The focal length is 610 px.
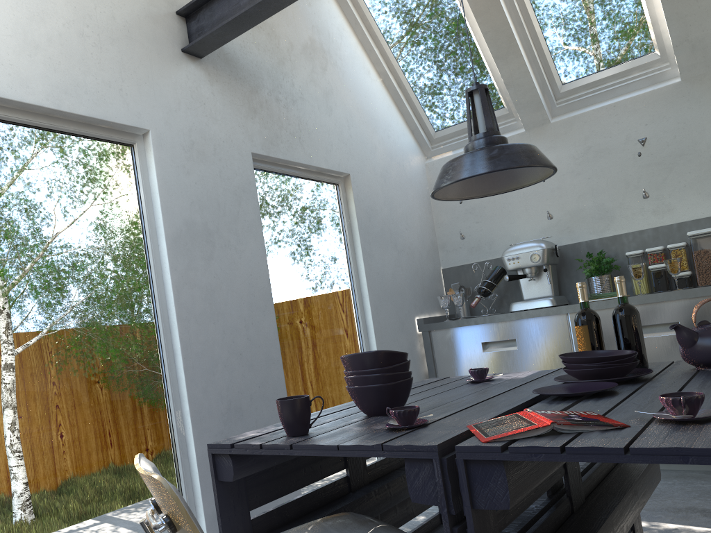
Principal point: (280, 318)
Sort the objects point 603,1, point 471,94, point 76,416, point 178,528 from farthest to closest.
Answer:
point 603,1 → point 76,416 → point 471,94 → point 178,528

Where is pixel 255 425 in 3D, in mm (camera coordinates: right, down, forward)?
(-131, 547, 3088)

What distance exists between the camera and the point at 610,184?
13.6 feet

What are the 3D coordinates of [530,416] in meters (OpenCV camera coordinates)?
(0.59, 0.23, 1.43)

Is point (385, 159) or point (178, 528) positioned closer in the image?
point (178, 528)

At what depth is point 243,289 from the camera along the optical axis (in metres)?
3.16

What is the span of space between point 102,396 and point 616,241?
3.53 metres

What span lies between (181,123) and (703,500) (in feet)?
10.4

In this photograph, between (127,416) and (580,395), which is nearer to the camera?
(580,395)

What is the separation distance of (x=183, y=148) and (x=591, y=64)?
117 inches

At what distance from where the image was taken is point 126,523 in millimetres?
2556

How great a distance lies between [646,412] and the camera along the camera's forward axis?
1.40 meters

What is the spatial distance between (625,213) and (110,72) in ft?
11.2

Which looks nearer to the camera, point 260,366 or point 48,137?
point 48,137

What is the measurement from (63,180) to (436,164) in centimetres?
331

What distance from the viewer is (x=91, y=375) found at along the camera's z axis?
2525 millimetres

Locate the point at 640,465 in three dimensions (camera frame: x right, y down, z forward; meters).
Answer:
(1.33, 0.55, 2.25)

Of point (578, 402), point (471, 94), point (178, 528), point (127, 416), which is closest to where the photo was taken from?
point (178, 528)

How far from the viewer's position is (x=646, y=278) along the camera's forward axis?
3.92 meters

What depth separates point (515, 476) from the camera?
4.30 feet

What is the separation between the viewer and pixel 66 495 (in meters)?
2.37

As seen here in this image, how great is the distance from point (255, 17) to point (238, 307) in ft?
4.52

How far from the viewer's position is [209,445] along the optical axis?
1.85 meters
